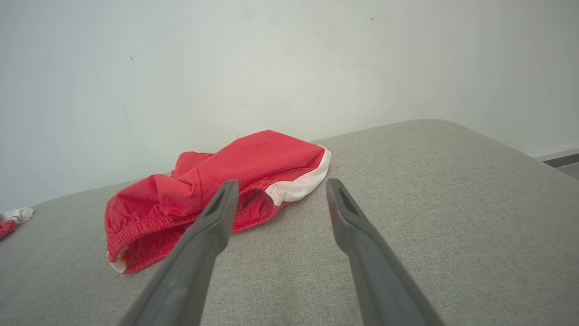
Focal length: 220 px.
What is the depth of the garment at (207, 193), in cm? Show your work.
True size ≈ 27.9 cm
Edges: (106, 232), (325, 149)
Size in pixels = sqrt((325 - 106)^2 + (232 - 149)^2) = 234 px
Distance = focal length * true size / size in pixels = 220 * 27.9 / 234 = 26.2 cm
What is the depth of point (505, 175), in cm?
25.9
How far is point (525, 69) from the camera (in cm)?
53.8
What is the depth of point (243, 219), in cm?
26.9
